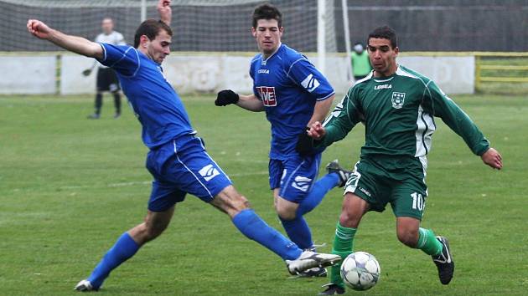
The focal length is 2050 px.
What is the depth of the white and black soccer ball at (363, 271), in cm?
1385.9
